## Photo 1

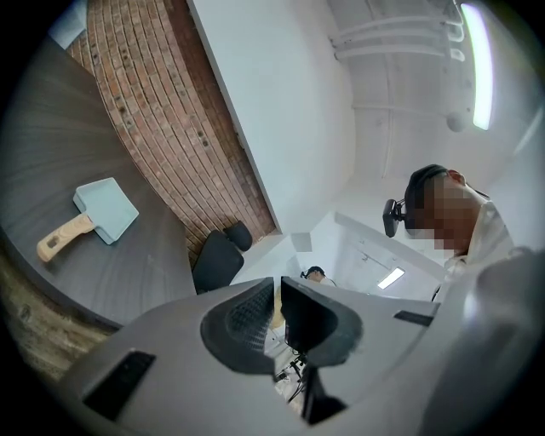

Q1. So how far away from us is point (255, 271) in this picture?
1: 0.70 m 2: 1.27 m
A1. 2

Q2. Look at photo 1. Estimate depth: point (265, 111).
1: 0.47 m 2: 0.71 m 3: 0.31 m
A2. 2

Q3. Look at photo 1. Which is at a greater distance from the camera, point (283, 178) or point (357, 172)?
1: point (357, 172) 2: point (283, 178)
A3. 1

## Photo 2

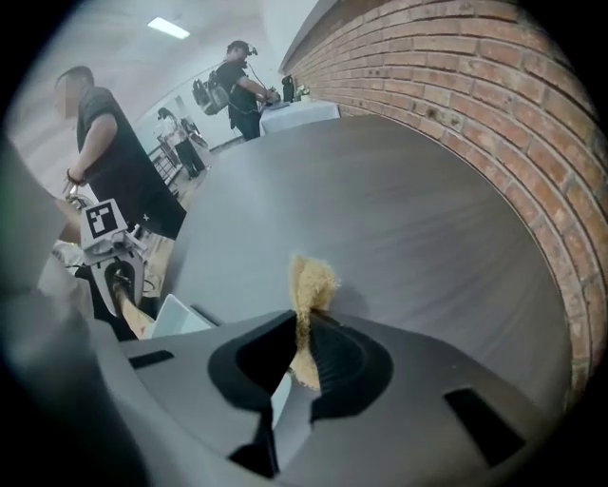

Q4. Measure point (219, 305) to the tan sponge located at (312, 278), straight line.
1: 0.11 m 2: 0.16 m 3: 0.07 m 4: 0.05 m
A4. 2

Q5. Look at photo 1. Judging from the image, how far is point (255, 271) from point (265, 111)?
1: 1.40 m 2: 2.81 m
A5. 1

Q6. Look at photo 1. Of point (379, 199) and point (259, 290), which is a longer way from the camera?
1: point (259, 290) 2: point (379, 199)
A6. 2

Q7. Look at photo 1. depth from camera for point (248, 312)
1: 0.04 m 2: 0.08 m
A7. 2

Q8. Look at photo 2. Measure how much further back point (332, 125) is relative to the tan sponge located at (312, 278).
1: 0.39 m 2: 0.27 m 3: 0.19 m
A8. 1

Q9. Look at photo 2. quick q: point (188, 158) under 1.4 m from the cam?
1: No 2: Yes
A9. 1

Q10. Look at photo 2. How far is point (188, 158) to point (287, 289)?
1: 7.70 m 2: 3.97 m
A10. 2

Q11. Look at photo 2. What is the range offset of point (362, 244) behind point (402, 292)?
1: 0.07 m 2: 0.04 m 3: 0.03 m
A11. 2

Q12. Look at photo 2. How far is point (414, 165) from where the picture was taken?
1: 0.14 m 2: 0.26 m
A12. 2

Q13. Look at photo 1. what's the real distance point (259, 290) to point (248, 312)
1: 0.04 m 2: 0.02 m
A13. 2

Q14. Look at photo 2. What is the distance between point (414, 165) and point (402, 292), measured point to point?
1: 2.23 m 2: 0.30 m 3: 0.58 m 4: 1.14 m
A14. 2

